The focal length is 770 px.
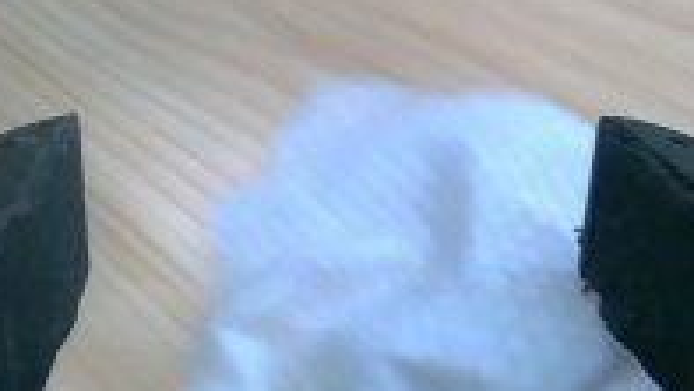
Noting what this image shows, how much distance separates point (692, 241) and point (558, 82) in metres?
0.122

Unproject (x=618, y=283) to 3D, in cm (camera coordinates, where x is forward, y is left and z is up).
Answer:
(9.7, -3.2, -1.0)

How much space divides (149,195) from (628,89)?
0.121 m

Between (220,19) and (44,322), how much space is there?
15.1cm

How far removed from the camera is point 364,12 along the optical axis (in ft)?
0.705

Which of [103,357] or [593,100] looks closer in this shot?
[103,357]

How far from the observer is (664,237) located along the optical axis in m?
0.087

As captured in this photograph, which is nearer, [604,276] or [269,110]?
[604,276]

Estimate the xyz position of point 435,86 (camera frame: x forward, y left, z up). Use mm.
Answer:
(199, -22, 28)

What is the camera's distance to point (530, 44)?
0.207m

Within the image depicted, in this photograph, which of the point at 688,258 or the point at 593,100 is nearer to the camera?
the point at 688,258

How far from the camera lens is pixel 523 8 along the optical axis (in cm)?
21.4

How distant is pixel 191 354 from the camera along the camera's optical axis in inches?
6.28

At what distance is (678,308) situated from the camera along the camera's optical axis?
8.5cm

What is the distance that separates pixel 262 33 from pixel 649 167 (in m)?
0.141

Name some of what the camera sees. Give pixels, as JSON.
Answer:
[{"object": "tissue", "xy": [410, 280]}]

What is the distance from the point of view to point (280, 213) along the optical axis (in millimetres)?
172

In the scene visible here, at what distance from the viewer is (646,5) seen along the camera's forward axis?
0.213 meters
